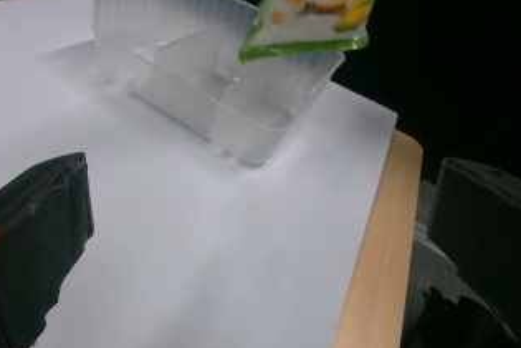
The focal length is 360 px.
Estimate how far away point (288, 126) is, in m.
0.310
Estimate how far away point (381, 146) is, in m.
0.435
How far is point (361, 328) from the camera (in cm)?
26.5
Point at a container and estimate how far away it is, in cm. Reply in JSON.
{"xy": [171, 25], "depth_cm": 45.5}
